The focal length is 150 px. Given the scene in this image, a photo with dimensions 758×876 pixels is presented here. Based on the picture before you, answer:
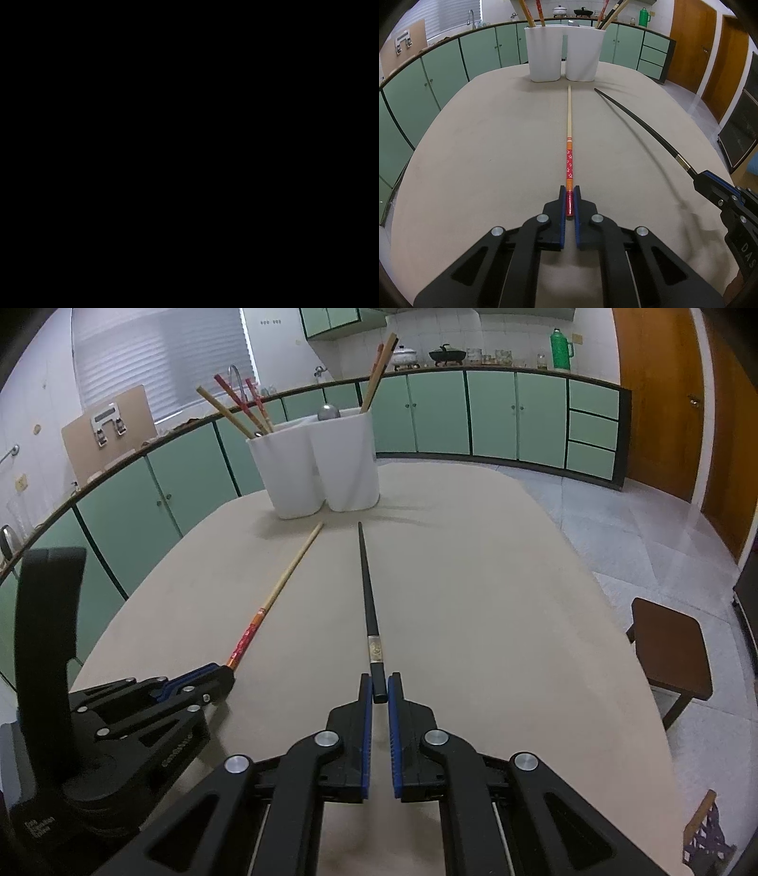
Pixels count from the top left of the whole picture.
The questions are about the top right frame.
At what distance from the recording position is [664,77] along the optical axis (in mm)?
1553

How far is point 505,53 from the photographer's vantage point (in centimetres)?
137.1

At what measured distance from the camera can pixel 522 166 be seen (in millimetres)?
141

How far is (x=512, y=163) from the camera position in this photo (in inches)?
5.63

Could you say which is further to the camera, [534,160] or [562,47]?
[562,47]

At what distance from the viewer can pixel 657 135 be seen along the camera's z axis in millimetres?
139

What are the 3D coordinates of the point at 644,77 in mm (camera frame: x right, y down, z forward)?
(213, -221, 334)

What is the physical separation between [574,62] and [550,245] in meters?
0.285

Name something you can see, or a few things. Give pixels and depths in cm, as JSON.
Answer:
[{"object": "white holder", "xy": [548, 54], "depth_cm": 21.7}, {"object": "wooden chopstick", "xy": [568, 118], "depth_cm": 18.6}, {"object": "table", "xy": [473, 141], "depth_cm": 16.2}]

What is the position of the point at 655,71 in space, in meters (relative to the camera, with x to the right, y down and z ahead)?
(1.225, -1.187, 1.552)

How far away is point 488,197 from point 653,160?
18.0cm

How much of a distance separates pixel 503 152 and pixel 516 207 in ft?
0.219

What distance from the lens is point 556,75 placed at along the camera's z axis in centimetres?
26.4

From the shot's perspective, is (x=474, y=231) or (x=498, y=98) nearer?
(x=474, y=231)

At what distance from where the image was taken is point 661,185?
129 mm

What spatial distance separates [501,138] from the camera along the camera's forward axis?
0.165 m

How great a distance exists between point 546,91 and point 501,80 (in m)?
0.143

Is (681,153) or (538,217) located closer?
(538,217)
